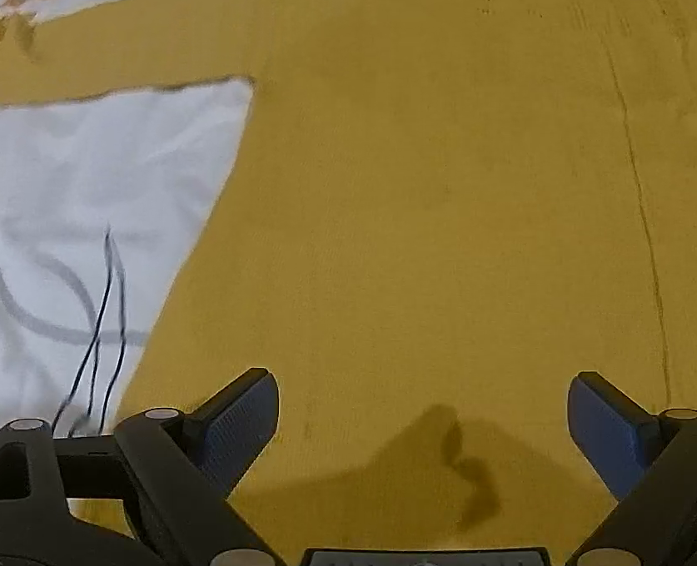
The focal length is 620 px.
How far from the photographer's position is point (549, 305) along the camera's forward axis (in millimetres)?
236

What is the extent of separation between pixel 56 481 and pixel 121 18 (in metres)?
0.426

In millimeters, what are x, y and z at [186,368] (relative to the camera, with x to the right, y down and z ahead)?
(-64, 34, 238)

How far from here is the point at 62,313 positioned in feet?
0.878

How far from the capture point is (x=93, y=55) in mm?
392

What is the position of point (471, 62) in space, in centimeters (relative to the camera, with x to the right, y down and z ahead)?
(6.8, -12.5, 33.1)

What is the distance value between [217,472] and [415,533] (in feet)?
0.349

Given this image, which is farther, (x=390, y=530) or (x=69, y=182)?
(x=69, y=182)

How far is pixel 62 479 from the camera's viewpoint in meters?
0.080

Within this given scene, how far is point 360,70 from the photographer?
337 mm

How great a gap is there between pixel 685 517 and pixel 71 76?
42.7 centimetres

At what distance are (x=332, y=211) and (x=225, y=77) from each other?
13.5 centimetres

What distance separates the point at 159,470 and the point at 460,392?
0.152 m

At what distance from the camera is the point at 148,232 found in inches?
11.37

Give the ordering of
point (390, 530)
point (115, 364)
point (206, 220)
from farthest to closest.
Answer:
point (206, 220) → point (115, 364) → point (390, 530)

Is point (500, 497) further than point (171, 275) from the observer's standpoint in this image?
No

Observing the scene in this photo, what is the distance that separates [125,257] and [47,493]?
0.723 ft

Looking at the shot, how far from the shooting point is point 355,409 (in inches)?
8.74

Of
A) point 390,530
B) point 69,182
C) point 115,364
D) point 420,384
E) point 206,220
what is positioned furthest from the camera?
point 69,182

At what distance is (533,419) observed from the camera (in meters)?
0.210

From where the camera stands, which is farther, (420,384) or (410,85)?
(410,85)

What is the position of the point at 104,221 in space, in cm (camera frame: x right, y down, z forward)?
(-12.5, -2.9, 29.8)

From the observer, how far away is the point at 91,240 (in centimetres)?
29.1
